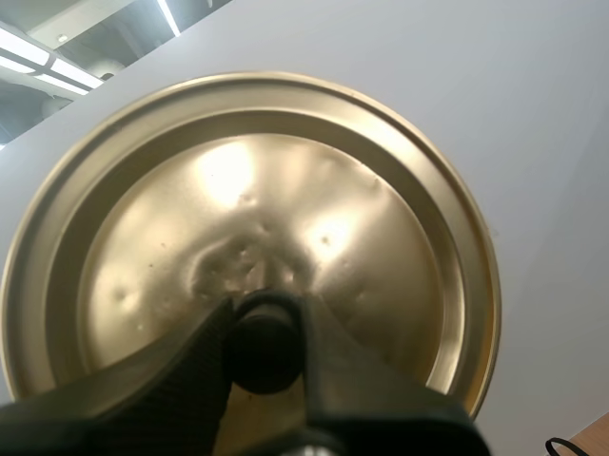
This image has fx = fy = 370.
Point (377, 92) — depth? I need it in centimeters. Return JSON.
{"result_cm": 41.9}
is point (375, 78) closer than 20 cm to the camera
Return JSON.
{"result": false}
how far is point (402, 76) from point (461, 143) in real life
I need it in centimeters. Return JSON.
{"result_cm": 11.0}
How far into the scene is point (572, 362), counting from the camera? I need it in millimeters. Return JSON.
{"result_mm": 562}
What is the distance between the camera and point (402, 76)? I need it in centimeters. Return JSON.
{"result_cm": 42.1}
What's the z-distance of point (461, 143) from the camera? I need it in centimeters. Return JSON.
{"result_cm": 45.0}
